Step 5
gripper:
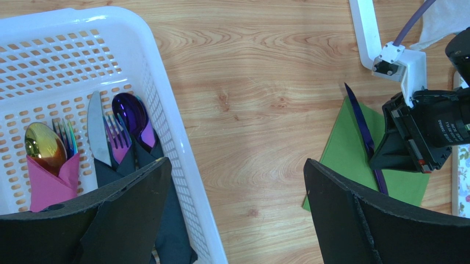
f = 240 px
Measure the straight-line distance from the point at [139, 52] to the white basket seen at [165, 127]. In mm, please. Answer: around 85 mm
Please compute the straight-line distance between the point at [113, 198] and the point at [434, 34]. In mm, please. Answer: around 570 mm
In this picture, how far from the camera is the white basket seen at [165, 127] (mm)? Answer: around 257 mm
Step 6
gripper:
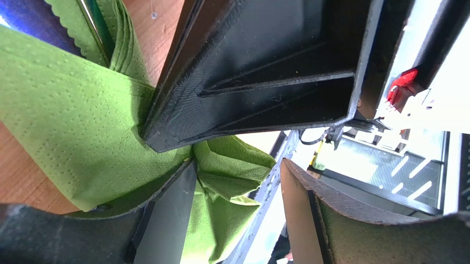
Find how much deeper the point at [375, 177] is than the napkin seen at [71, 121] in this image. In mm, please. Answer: around 3876 mm
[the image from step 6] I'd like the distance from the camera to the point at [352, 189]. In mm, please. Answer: around 4035 mm
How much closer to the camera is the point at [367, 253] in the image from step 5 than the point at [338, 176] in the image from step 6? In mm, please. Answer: 4081 mm
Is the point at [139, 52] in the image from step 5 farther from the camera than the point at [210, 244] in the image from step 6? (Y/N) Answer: Y
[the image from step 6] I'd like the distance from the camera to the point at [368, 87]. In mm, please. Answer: around 75 mm
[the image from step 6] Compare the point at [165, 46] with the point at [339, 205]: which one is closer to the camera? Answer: the point at [339, 205]
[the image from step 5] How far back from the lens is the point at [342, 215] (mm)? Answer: around 95 mm
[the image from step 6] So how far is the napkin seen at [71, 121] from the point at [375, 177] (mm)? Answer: around 4586 mm
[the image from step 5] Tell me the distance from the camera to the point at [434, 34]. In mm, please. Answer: around 431 mm
